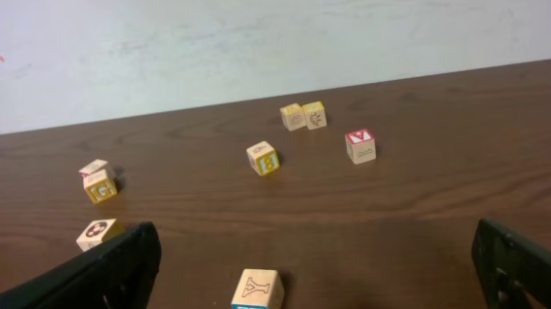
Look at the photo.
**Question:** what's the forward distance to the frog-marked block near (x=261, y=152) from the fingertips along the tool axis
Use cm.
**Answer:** 28.0 centimeters

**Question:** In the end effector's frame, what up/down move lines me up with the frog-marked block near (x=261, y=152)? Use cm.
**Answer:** 11.8 centimeters down

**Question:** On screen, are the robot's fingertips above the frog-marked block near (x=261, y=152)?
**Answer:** no

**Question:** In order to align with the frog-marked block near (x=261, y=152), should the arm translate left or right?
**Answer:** left

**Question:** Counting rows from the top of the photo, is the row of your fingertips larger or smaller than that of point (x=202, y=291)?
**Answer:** smaller

